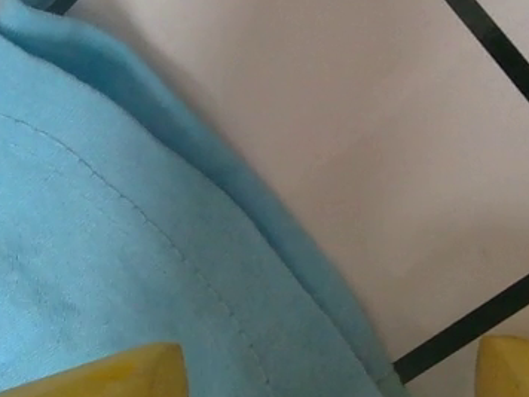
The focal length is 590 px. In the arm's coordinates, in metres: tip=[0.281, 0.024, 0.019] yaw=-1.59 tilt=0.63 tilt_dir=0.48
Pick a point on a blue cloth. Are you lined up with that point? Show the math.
Blue cloth: at (46, 219)
Going straight down, the gripper lands at: (346, 357)
Error right in the image ≈ -0.062 m
Error up in the image ≈ 0.025 m
Image right, in the arm's axes = (cos(yaw), sin(yaw)) = (cos(-1.59), sin(-1.59)) = (-0.019, -1.000)
Image up, in the arm's axes = (-sin(yaw), cos(yaw)) = (1.000, -0.019)
Move = error right × image right + error up × image up = -0.062 × (-0.019, -1.000) + 0.025 × (1.000, -0.019) = (0.026, 0.062) m
Target = tip + move = (0.281, 0.024) + (0.026, 0.062) = (0.307, 0.086) m
Length of the move = √(0.026² + 0.062²) = 0.067 m
Lined up (within 0.02 m)? 0.067 ≥ 0.02, so no
